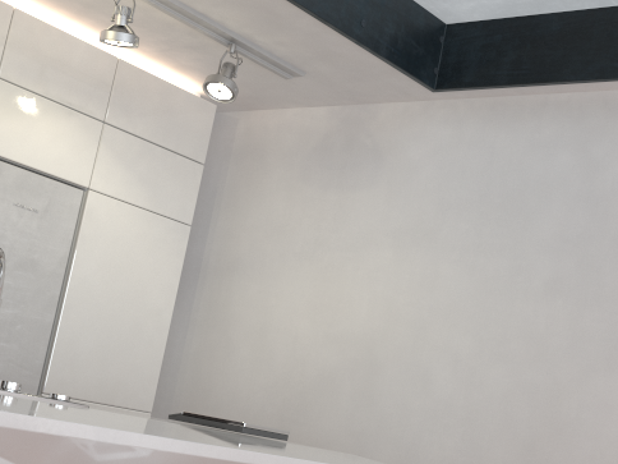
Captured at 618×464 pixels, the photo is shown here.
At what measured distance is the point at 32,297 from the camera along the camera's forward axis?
488 centimetres

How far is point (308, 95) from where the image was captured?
5.40 metres

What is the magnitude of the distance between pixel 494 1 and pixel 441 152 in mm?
712

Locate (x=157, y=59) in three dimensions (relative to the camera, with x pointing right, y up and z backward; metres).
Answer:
(-0.70, 0.80, -5.31)

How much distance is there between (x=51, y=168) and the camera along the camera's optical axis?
4.93 metres

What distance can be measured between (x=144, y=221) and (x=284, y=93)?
35.4 inches

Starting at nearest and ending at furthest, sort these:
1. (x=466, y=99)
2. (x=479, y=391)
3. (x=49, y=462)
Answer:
(x=49, y=462), (x=479, y=391), (x=466, y=99)

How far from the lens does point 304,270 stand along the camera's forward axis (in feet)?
17.5

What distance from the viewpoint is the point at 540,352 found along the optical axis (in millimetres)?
4413

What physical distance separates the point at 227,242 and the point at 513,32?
6.01 ft

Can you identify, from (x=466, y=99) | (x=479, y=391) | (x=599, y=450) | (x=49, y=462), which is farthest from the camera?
(x=466, y=99)

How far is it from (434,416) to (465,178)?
1.03m

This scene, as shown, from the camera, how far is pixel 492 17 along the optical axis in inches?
189

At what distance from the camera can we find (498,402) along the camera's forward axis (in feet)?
14.7

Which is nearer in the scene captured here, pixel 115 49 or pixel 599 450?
pixel 599 450

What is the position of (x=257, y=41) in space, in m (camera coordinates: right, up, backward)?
(-0.22, 0.80, -4.79)

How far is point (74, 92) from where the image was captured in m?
5.00

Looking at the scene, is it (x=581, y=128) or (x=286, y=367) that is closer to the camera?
(x=581, y=128)

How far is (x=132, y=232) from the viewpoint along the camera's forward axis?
5261mm

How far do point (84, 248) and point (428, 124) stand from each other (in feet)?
5.33

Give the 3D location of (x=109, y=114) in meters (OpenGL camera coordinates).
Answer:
(-0.90, 0.53, -5.15)

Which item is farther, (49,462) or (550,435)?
(550,435)

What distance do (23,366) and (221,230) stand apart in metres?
1.32
